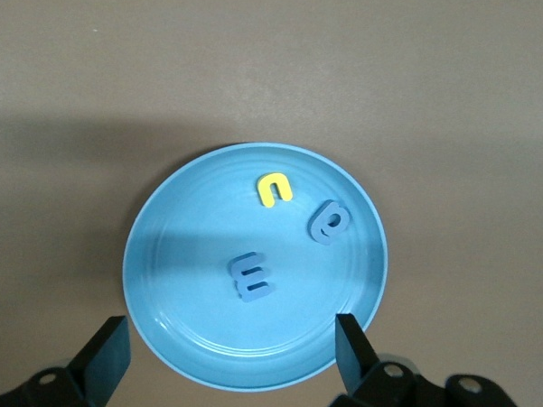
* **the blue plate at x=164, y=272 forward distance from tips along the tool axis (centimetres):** 10.1
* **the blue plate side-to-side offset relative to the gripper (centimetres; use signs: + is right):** -5.7
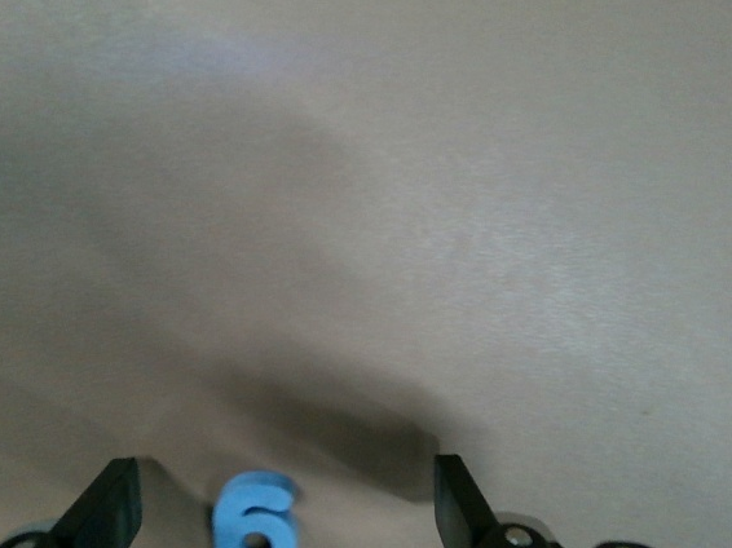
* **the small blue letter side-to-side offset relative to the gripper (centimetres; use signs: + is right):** -0.9
